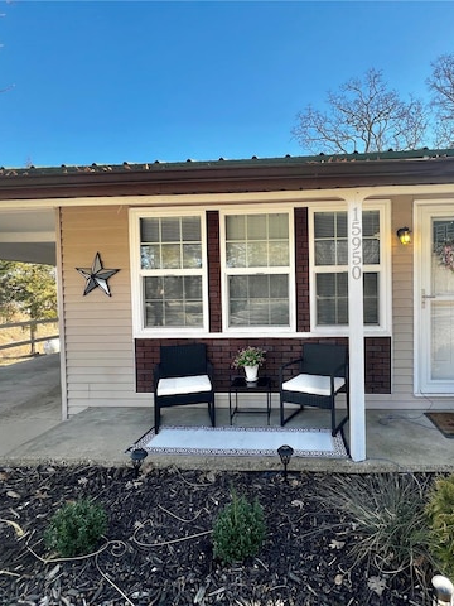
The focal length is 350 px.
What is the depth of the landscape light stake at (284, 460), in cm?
255.5
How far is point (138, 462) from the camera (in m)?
2.65
